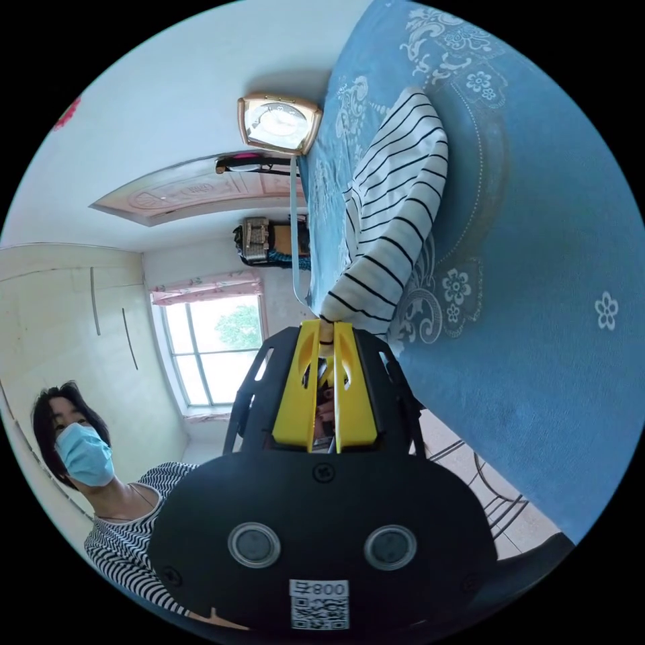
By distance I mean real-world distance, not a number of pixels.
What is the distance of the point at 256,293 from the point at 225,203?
2267mm

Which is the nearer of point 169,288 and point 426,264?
point 426,264

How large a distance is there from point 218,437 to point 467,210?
7083mm

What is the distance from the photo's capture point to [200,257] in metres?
3.757

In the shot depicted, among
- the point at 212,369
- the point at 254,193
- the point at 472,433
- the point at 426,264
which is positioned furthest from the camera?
the point at 212,369

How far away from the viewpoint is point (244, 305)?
461.2 cm

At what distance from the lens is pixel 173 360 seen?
15.041 feet

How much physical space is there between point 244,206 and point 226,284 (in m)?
2.136

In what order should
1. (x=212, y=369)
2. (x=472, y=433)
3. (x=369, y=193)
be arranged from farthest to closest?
(x=212, y=369)
(x=369, y=193)
(x=472, y=433)

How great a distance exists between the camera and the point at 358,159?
0.489 metres

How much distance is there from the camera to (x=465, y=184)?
17.9 cm

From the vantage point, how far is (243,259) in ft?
10.758

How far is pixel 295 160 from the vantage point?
1.165 m

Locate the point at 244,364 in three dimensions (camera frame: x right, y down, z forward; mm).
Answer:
(-2296, 1027, 5044)

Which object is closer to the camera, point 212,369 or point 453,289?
point 453,289

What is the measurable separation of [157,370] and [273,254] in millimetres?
4476

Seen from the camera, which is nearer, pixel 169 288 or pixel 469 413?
pixel 469 413

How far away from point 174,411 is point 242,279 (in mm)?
4626

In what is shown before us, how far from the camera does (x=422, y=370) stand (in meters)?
0.330

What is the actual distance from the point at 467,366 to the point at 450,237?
20.0cm

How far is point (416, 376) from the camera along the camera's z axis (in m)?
0.348

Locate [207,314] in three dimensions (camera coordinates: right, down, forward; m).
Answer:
(-3.136, -0.383, 4.470)

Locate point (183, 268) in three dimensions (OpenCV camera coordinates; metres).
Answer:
(-3.493, -1.471, 3.723)
